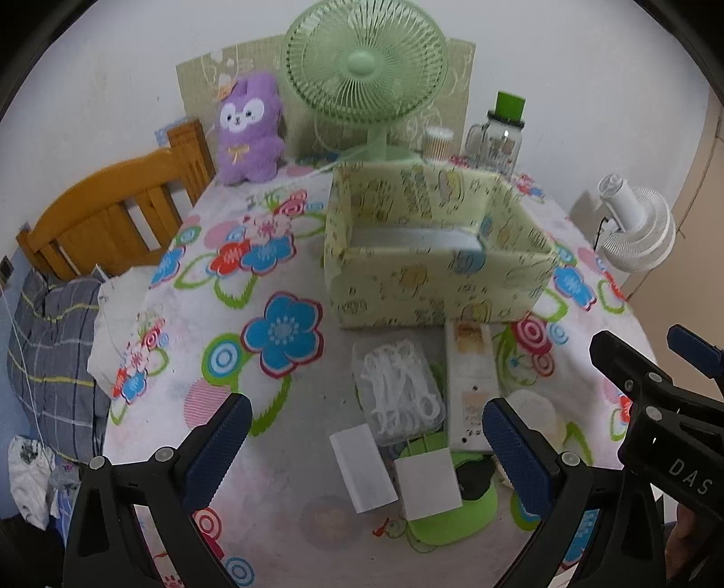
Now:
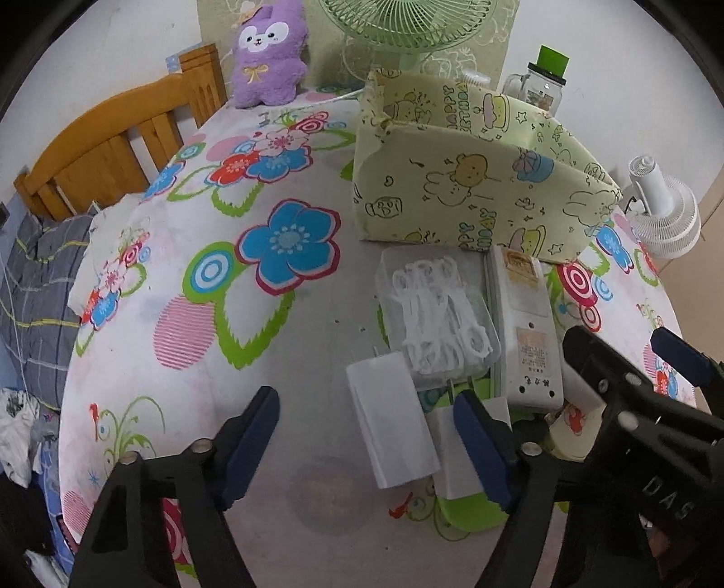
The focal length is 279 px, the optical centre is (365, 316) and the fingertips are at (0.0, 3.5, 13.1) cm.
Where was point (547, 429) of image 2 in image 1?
[494, 466]
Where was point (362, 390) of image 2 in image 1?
[341, 450]
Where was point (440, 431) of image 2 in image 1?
[397, 474]
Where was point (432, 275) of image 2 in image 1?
[394, 357]
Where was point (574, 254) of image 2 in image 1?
[524, 313]
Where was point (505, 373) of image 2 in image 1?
[450, 429]
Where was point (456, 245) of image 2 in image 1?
[416, 325]
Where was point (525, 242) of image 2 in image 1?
[475, 313]
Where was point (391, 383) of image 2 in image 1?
[361, 444]
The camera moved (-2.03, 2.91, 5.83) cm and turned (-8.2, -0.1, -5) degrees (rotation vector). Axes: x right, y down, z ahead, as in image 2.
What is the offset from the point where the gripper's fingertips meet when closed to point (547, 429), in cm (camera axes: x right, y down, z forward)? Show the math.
Same point in image 1: (494, 466)
Lens distortion: too large to triangulate
Depth ≈ 13.4 cm
Right of the camera ≈ 11.2 cm
Down from the camera ≈ 6.9 cm
From the fingertips = (right, down, depth) − fingertips = (11.2, 6.9, 13.4) − (0.0, 3.5, 13.1) = (11.2, 3.4, 0.3) cm
Would closing now pinch that exact spot? no
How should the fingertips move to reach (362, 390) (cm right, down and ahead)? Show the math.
Same point in image 1: (341, 450)
Lens distortion: too large to triangulate
Depth ≈ 11.4 cm
Right of the camera = (x − centre x) × depth ÷ focal length = (362 − 365) × 11.4 ÷ 279 = -0.1 cm
Down from the camera = (y − centre y) × depth ÷ focal length = (390 − 316) × 11.4 ÷ 279 = 3.0 cm
From the fingertips = (right, down, depth) − fingertips = (-0.1, 3.0, 11.4) − (0.0, 3.5, 13.1) = (-0.1, -0.5, -1.7) cm
Would closing now pinch that exact spot? yes
